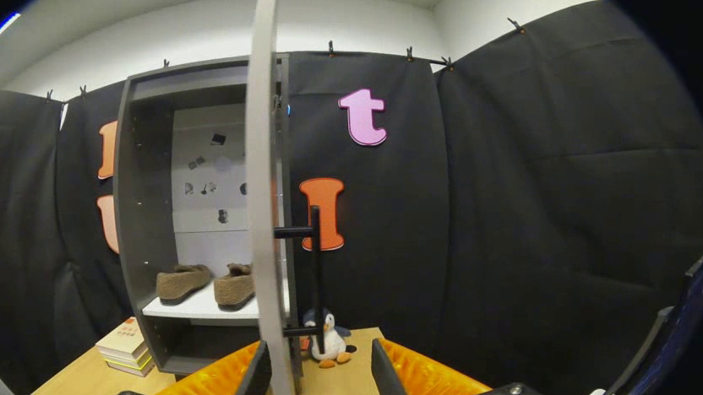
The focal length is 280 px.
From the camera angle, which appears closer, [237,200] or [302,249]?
[237,200]

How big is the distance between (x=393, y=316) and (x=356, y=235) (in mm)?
422

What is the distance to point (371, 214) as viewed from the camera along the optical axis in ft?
3.329

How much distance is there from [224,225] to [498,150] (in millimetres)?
947

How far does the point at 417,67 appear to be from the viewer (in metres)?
1.058

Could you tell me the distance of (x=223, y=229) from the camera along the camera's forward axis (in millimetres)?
737

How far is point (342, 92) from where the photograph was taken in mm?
1004

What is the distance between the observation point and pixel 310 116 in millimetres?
983

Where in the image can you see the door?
(266, 193)

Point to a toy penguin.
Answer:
[328,338]

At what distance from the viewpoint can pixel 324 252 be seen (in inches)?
38.94

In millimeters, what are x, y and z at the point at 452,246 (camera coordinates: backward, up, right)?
(-1079, -218, 422)

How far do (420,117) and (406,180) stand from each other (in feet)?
0.984

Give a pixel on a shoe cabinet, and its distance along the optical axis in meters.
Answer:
[140,209], 0.507 meters

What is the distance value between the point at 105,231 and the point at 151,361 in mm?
632

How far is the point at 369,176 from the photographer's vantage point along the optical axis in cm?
101.6

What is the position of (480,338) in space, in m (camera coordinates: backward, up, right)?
(-0.871, -0.609, 0.532)

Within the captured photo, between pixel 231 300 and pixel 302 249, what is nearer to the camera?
pixel 231 300

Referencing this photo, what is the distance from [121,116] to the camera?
40.7 centimetres

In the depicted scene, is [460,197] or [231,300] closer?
[231,300]
